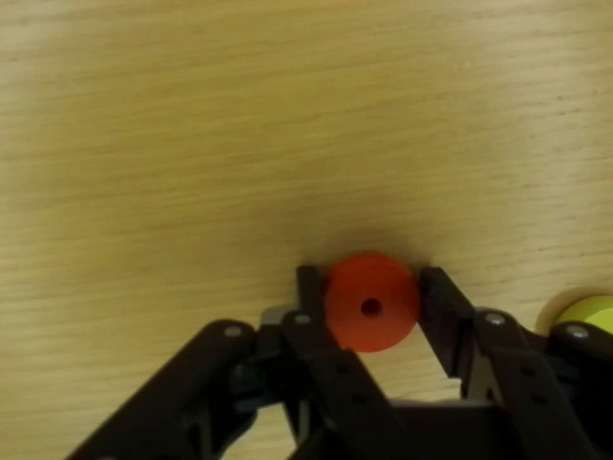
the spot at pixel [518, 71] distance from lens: 6 in.
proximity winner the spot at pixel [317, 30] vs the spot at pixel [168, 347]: The spot at pixel [317, 30].
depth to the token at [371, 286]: 6 in.
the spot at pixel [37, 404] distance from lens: 7 in.
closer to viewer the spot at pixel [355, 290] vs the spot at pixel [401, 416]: The spot at pixel [401, 416].
